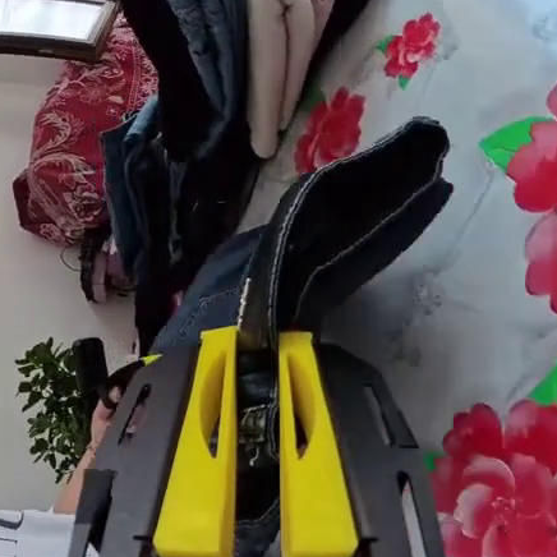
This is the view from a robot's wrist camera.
For pixel column 122, row 311 versus pixel column 63, row 456, closer to the camera is pixel column 63, row 456.
The camera sees pixel column 373, row 304 at a depth of 36.0 cm.
From the lens, pixel column 500, row 438 is about 21.2 cm away.
Pixel column 116, row 178 is at a depth of 67.1 cm.
The image puts pixel column 198, row 68 at a depth of 47.7 cm.
Along the camera's viewing axis, pixel column 91, row 92 is 134.5 cm out.
